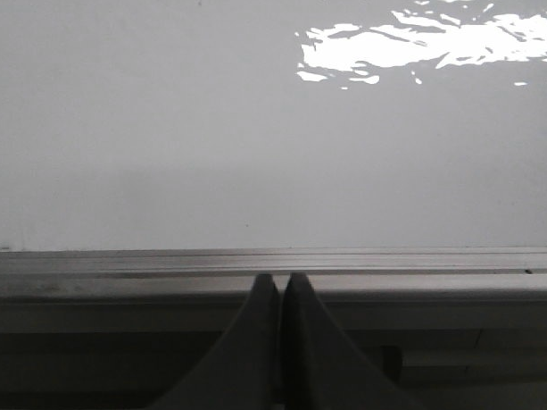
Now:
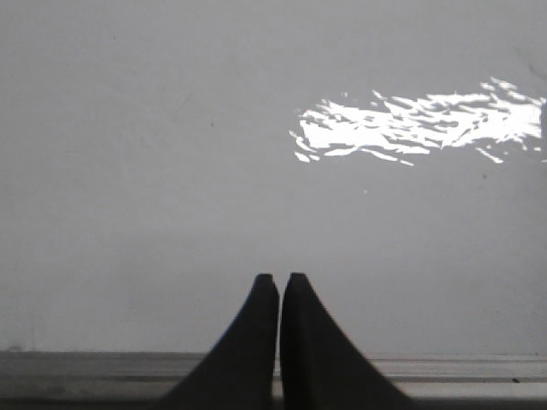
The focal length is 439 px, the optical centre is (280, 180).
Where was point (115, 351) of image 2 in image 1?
[110, 249]
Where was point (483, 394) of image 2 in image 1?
[493, 285]
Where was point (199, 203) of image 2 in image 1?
[190, 95]
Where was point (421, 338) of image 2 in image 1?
[430, 232]
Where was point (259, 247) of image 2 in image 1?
[257, 142]
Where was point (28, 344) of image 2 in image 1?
[17, 244]
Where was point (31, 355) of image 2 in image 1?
[22, 255]
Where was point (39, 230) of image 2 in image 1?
[18, 127]
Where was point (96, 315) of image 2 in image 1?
[87, 214]
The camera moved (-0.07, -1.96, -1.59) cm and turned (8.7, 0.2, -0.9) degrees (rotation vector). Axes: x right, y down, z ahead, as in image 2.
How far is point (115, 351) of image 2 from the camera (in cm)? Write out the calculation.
In image 1: (110, 249)
Lens distortion: small
With the camera's turn undone = (110, 249) rotated by (-8.7, -0.2, 0.9) degrees = (100, 317)
Parallax in y = 317 − 351 = -34 px
Pixels from centre = 317 − 180 = 137 px
Depth = (focal length × move down − pixels from centre × move ahead) / parallax = (439 × (-1.96) − 137 × (-1.59)) / (-34) = (-860.44 − (-217.83)) / (-34) = -642.61 / (-34) = 18.9 cm
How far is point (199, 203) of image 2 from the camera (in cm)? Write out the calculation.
In image 1: (190, 95)
Lens distortion: small
With the camera's turn undone = (190, 95) rotated by (-8.7, -0.2, 0.9) degrees = (191, 161)
Parallax in y = 161 − 203 = -42 px
Pixels from centre = 161 − 180 = -19 px
Depth = (focal length × move down − pixels from centre × move ahead) / parallax = (439 × (-1.96) − (-19) × (-1.59)) / (-42) = (-860.44 − 30.21) / (-42) = -890.65 / (-42) = 21.2 cm
